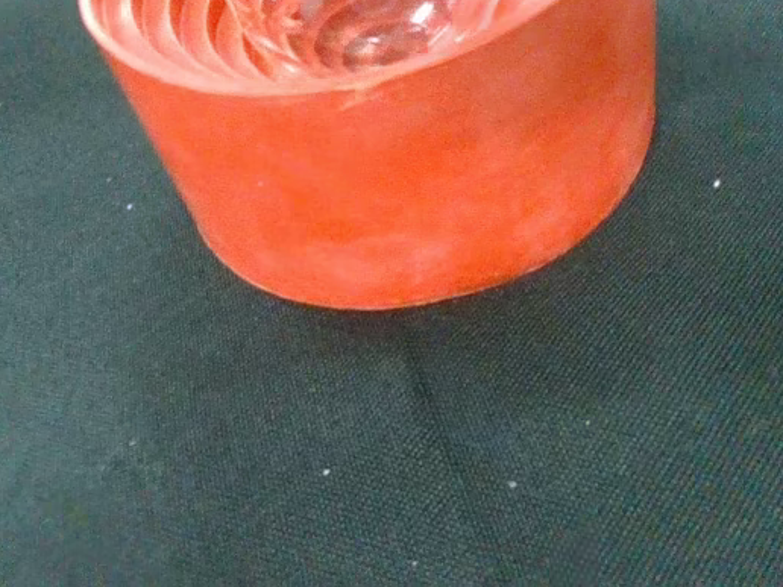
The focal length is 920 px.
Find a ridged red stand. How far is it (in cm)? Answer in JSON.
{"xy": [431, 178], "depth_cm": 13.8}
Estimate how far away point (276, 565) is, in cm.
13.3
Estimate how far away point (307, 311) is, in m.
0.16
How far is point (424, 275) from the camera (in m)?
0.15
